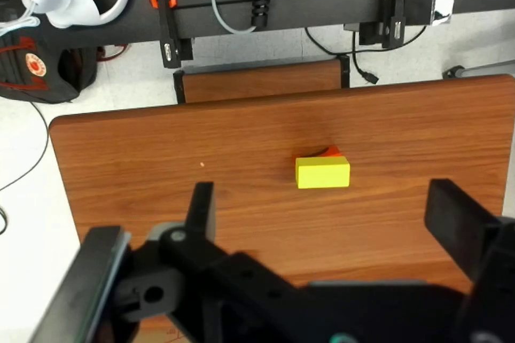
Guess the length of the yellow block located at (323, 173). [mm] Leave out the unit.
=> 64
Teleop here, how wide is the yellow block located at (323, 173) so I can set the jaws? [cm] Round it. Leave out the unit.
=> 4
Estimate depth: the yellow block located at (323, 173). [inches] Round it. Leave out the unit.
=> 18
